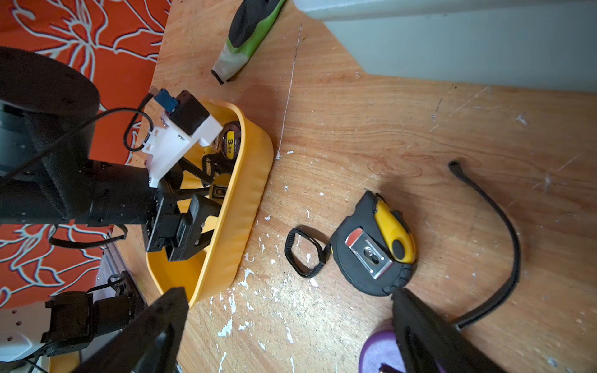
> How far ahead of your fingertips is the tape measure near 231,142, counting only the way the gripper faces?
206 millimeters
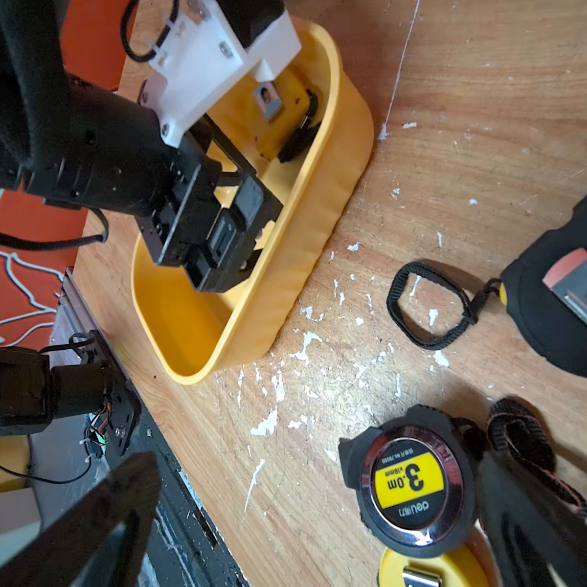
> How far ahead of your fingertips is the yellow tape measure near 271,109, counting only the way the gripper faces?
190 millimeters
